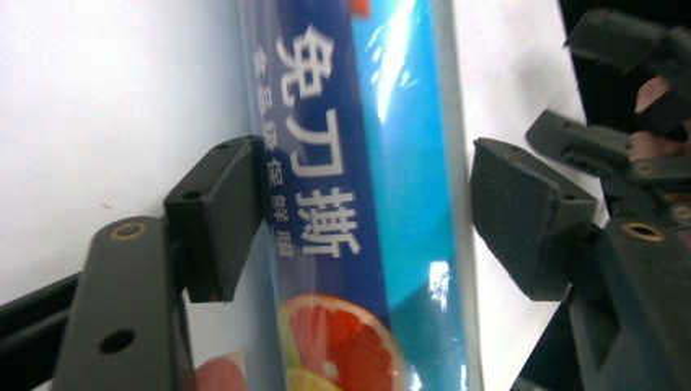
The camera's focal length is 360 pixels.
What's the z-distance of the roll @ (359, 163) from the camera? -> Approximately 7.5 cm.
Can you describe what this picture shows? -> A shiny blue package with Chinese writing and a picture of cut citrus fruit sits between the dark jaws of a gripper, above a white surface.
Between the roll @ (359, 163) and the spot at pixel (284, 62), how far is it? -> Close to 2.8 cm.
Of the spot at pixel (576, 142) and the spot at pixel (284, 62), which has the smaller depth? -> The spot at pixel (284, 62) is closer to the camera.
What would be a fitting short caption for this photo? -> Gripper around a blue package
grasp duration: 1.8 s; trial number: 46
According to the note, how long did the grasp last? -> 1.8 s
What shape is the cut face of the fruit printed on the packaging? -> The cut face of the fruit is round.
